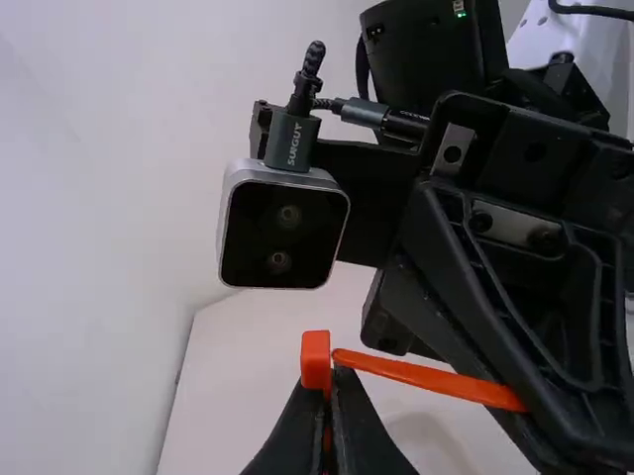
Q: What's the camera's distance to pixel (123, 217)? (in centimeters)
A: That's 84.3 cm.
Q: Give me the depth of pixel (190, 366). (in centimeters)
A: Pixel (190, 366) sits about 75.7 cm away.
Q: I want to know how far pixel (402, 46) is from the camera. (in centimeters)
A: The depth is 18.3 cm.
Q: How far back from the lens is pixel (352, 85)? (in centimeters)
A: The depth is 83.5 cm.
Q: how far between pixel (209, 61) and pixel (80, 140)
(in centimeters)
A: It's about 30.6 cm.
